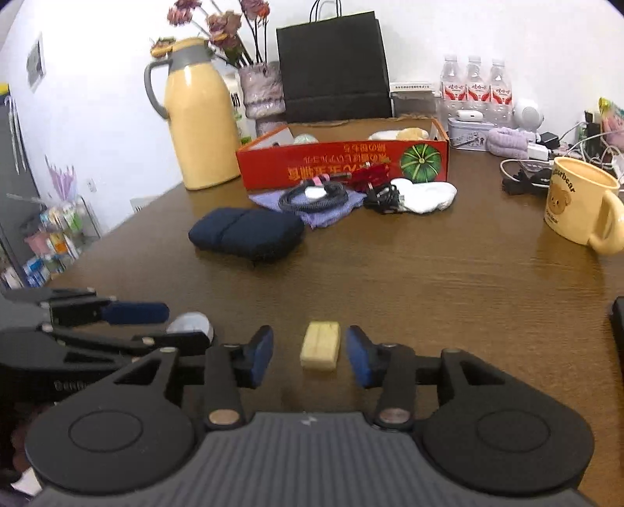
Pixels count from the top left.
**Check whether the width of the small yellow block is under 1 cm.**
no

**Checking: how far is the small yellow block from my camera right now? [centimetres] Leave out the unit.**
18.0

